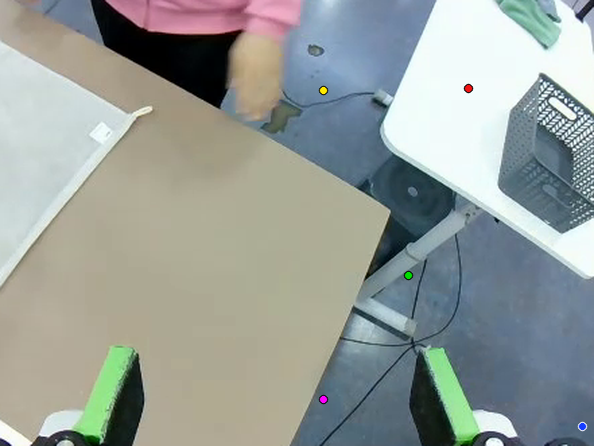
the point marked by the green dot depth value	1.8 metres
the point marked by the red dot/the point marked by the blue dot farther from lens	The point marked by the blue dot
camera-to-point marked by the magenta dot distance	1.5 metres
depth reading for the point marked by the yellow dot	2.1 metres
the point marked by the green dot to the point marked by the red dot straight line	0.9 metres
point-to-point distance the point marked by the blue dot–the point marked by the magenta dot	1.2 metres
